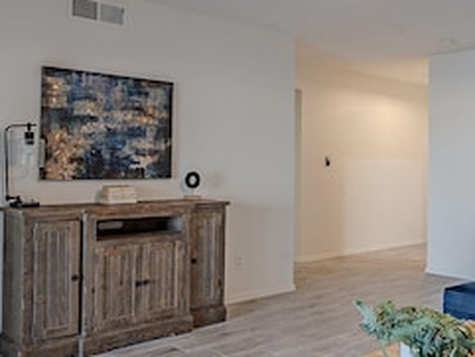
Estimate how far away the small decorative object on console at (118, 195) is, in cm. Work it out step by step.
Edges: (98, 195), (137, 195)
Real size ≈ 29.7 cm
Size in pixels = 137 - 98 = 39 px
Focal length ≈ 550 px
Depth = focal length * real size / size in pixels = 550 * 29.7 / 39 = 418.8 cm
